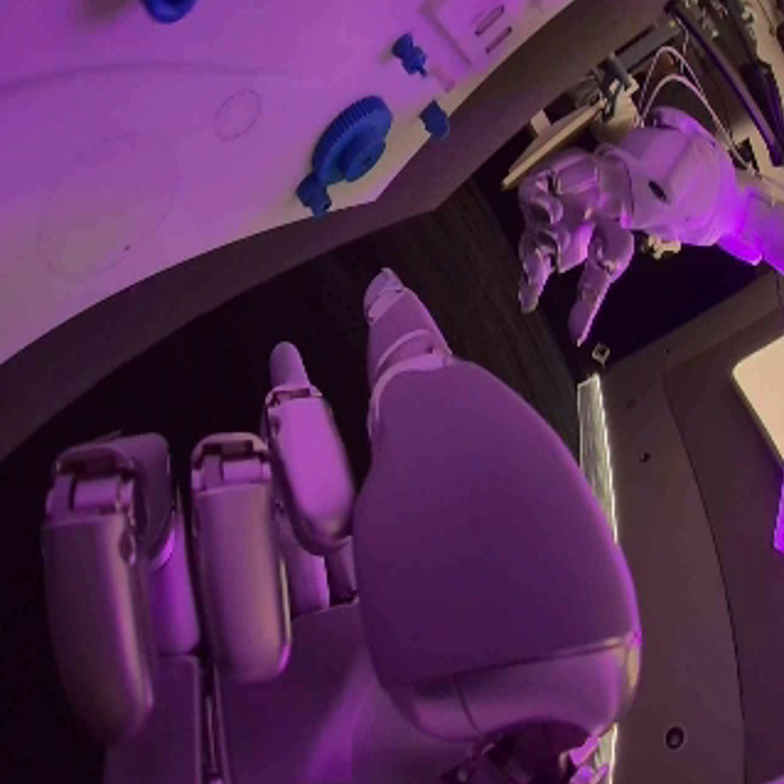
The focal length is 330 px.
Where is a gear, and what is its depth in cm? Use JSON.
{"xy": [350, 151], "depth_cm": 18.4}
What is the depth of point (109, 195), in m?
0.09
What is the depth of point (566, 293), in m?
2.56
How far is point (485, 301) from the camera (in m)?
1.54
